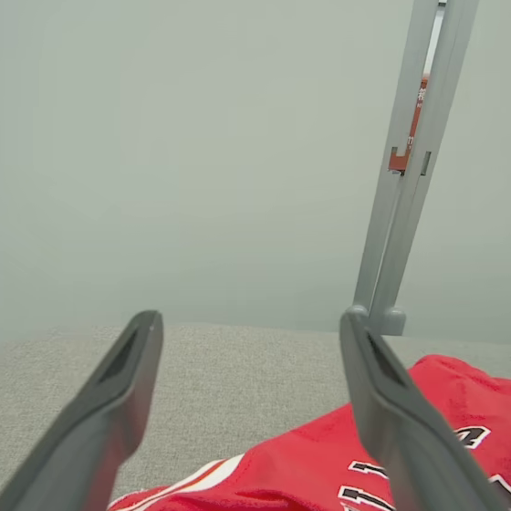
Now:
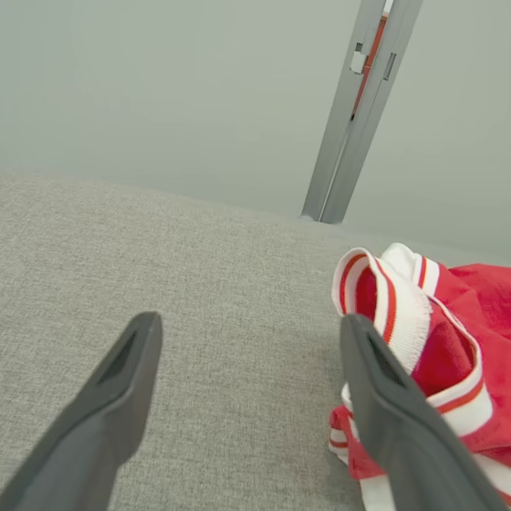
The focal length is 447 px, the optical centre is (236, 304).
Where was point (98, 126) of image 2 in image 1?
[150, 249]
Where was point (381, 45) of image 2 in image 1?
[416, 143]
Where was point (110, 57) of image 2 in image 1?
[159, 189]
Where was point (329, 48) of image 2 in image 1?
[367, 151]
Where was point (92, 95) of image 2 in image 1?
[144, 223]
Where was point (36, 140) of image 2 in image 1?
[94, 267]
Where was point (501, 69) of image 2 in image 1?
out of view
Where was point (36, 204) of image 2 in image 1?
hidden
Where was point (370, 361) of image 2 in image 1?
on the gripper
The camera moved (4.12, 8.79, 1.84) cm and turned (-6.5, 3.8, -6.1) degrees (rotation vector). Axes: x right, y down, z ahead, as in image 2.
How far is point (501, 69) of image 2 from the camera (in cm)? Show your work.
Match in image 1: out of view, so can't triangulate
Depth by eye ≈ 61.2 cm
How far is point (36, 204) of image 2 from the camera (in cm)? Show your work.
Match in image 1: hidden, so can't triangulate
Depth by eye ≈ 36.2 cm
